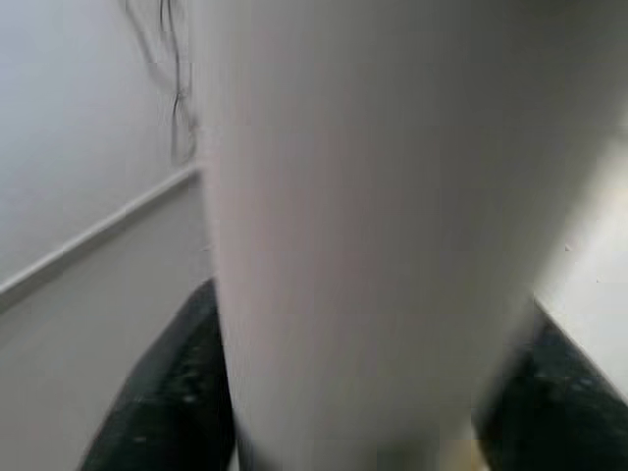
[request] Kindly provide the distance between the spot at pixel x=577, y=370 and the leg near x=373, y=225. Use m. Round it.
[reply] 0.04 m
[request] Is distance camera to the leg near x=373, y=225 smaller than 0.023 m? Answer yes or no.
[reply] No
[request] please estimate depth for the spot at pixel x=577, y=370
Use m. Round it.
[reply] 0.06 m
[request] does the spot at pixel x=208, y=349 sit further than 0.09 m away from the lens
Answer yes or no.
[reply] No
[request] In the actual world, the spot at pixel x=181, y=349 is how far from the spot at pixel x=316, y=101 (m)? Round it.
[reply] 0.04 m
